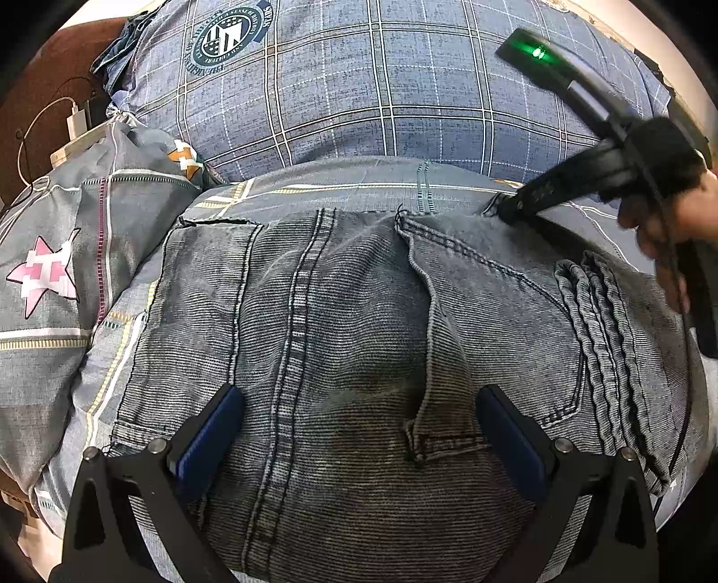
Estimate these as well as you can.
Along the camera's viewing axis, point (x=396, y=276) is 0.13 m out.
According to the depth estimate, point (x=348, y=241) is 0.14 m from the camera.
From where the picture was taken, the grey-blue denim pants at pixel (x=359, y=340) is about 0.12 m away.
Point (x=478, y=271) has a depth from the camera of 0.15 m.
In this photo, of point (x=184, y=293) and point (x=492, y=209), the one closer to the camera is point (x=184, y=293).
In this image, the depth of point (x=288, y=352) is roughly 0.11 m.
